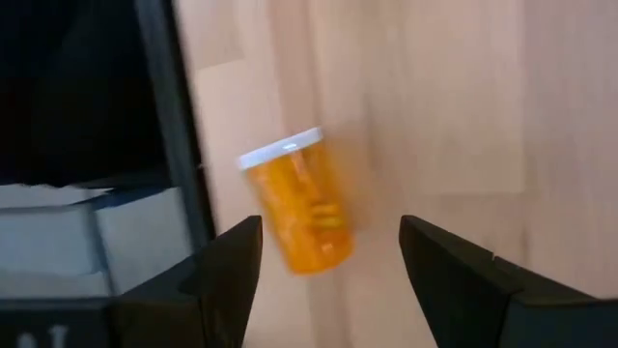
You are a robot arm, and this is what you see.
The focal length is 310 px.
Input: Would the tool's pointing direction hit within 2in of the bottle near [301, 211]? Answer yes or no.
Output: Yes
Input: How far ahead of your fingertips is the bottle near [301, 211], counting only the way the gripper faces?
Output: 4.3cm
